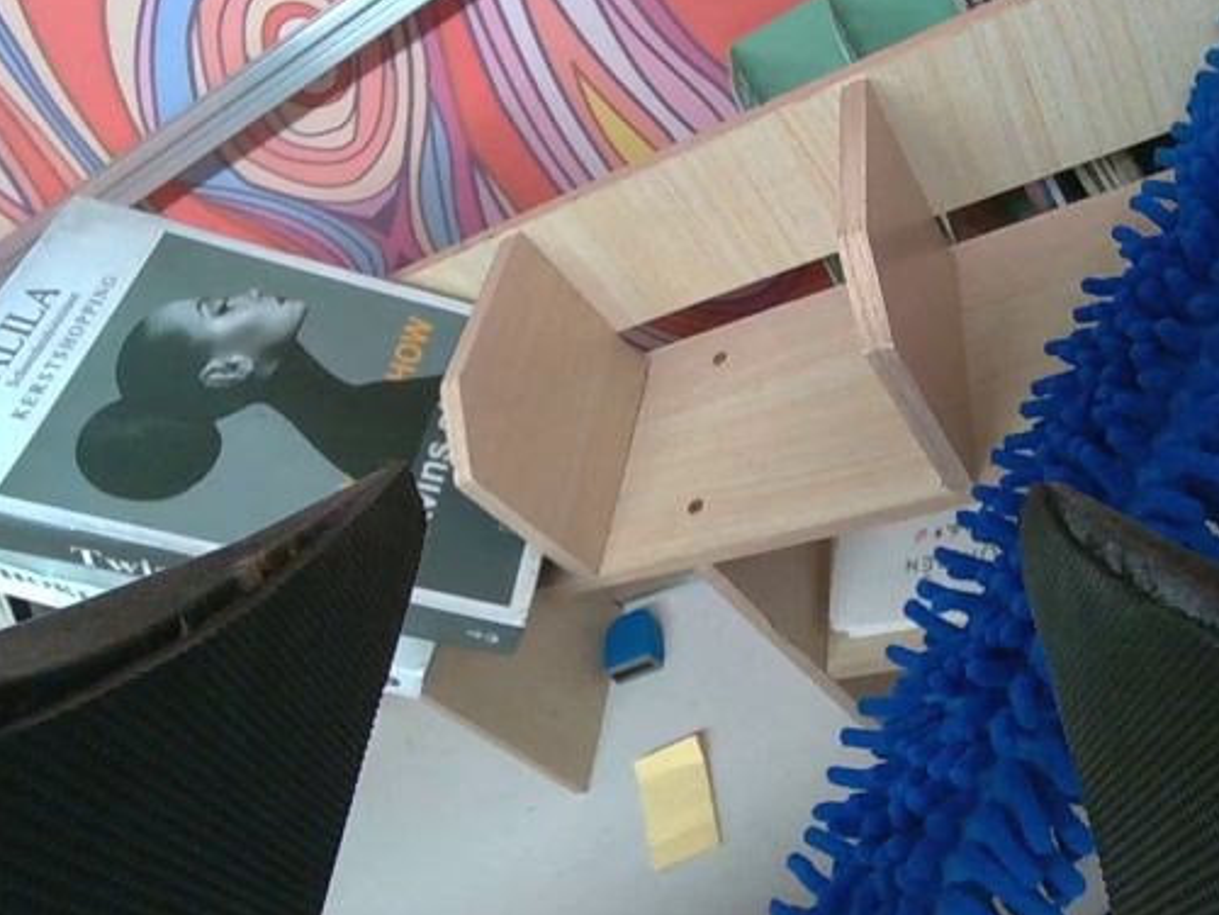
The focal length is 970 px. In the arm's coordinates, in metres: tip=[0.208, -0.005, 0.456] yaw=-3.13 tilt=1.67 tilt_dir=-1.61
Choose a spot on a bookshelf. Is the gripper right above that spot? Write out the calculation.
Bookshelf: pixel (833, 412)
Spot straight below the gripper: (1071, 879)
Offset right in the picture ~ -0.061 m
Offset up in the picture ~ 0.219 m
Picture right, in the arm's axes = (cos(yaw), sin(yaw)) = (cos(-3.13), sin(-3.13)) = (-1.000, -0.012)
Picture up, in the arm's axes = (-sin(yaw), cos(yaw)) = (0.012, -1.000)
Move = offset right * picture right + offset up * picture up = -0.061 * (-1.000, -0.012) + 0.219 * (0.012, -1.000) = (0.064, -0.218) m
New position = tip + move = (0.208, -0.005) + (0.064, -0.218) = (0.272, -0.223) m
Distance to move = sqrt(0.064**2 + (-0.218)**2) = 0.227 m
Lined up (within 0.02 m)? 0.227 >= 0.02, so no
